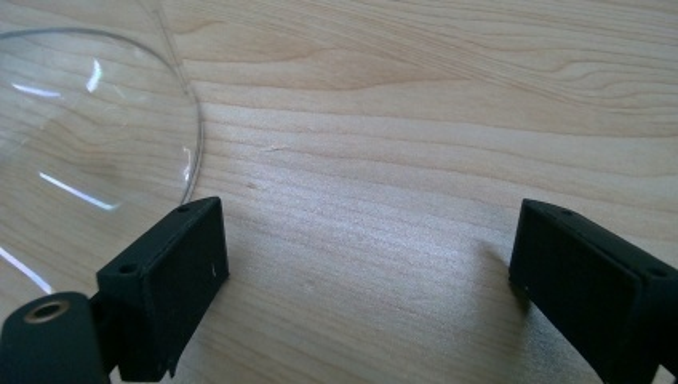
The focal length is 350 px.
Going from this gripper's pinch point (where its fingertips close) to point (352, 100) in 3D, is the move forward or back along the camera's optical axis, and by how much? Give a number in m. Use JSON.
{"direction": "forward", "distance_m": 0.019}

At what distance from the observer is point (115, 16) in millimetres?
154

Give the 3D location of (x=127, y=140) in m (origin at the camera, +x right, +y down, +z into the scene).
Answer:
(-0.075, -0.018, 0.122)

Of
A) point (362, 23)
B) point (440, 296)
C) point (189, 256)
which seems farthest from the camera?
point (362, 23)

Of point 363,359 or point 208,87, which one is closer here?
point 363,359

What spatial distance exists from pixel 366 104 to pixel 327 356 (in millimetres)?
86

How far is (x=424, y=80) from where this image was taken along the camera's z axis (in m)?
0.136

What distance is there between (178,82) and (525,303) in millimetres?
142

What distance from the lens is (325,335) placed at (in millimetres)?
92

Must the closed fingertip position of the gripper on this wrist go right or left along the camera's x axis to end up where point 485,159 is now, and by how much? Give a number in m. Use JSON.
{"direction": "right", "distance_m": 0.042}

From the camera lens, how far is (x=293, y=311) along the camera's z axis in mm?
95

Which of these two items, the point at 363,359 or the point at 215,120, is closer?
the point at 363,359

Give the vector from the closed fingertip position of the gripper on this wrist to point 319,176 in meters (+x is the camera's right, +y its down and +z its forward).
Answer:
(-0.015, -0.011, 0.003)

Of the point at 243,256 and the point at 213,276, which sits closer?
the point at 213,276

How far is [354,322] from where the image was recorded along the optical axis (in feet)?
0.308

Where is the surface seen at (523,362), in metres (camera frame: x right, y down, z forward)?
(0.048, 0.044, 0.090)

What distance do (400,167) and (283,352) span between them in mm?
67

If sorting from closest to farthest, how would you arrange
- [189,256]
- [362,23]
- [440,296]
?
[189,256] < [440,296] < [362,23]

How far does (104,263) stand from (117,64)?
85 mm

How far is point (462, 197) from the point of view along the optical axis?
11.2 cm

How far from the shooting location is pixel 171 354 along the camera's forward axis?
64 millimetres

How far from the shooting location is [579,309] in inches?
2.65

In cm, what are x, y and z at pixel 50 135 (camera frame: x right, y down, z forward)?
(-10.3, -2.0, 12.3)

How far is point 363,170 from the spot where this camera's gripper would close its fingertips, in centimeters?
1.4

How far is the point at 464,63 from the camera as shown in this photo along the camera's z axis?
0.141 metres

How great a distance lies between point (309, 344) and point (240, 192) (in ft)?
0.168

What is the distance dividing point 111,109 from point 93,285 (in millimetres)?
66
